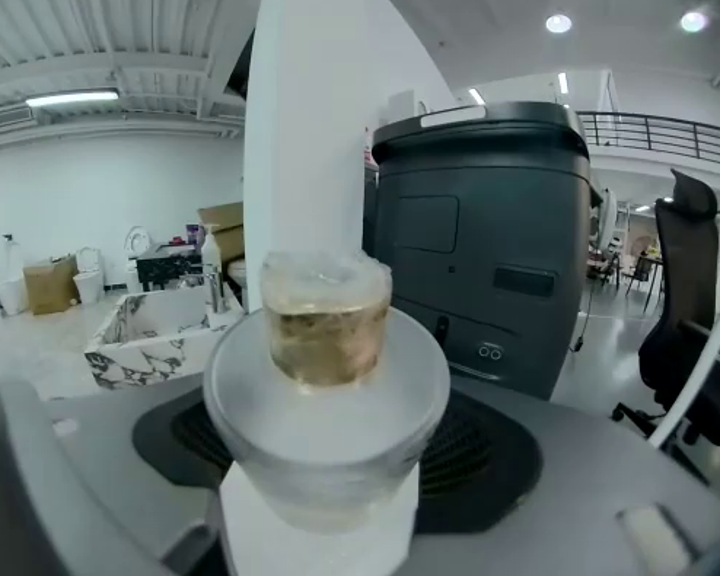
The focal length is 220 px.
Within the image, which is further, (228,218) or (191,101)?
(191,101)

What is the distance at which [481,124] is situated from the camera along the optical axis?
0.322 meters

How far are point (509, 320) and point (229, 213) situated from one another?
1837 mm

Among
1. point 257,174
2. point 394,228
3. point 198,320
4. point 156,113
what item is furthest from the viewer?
point 156,113

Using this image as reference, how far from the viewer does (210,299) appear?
2.261ft

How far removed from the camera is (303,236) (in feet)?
1.459

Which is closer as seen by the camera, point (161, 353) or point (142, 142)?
point (161, 353)

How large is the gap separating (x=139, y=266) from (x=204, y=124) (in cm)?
311.4

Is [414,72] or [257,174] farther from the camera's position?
[414,72]

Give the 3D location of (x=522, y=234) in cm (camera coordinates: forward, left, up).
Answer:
(37.1, -31.4, 9.6)

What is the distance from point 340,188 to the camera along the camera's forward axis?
47.2cm

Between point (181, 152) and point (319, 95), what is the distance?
13.574 feet

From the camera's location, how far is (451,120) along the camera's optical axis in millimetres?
342

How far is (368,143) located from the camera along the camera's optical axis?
1.622 feet

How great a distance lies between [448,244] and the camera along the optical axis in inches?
18.40

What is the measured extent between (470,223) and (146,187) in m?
4.453

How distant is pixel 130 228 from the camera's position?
2374 millimetres

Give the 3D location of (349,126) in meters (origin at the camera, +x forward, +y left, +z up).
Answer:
(0.440, 0.018, 0.380)

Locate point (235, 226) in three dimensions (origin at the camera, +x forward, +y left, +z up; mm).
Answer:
(1491, 958, 466)

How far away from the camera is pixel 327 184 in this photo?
447 mm

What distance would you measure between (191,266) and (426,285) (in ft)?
4.763

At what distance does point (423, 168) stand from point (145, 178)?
4.365 m

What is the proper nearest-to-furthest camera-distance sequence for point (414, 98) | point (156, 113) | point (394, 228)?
point (394, 228) → point (414, 98) → point (156, 113)
